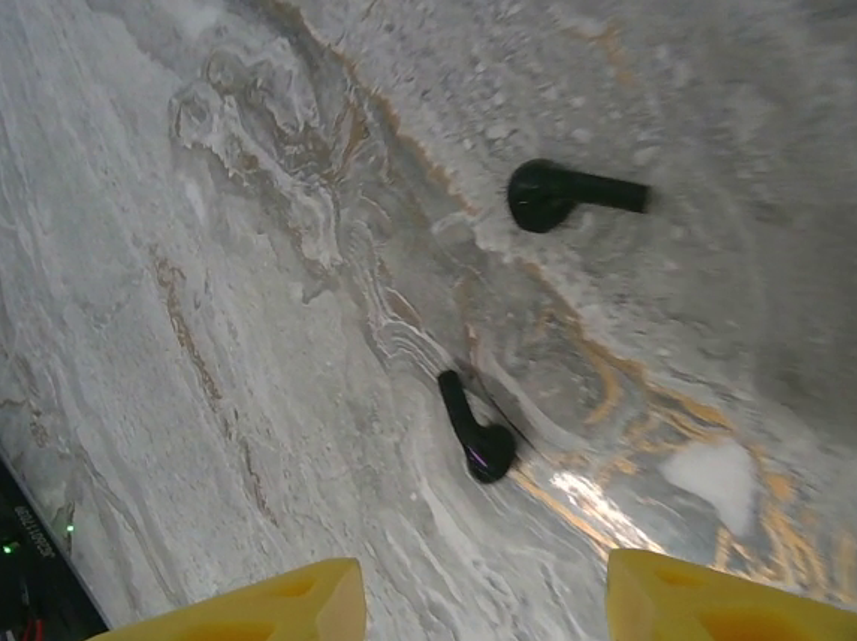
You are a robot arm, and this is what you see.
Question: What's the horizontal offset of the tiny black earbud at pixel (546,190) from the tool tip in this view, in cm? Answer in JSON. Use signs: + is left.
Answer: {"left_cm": -1.4}

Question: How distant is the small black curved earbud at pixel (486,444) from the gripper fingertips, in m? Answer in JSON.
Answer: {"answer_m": 0.056}

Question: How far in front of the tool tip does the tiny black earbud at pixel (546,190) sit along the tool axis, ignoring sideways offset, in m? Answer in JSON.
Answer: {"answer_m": 0.062}

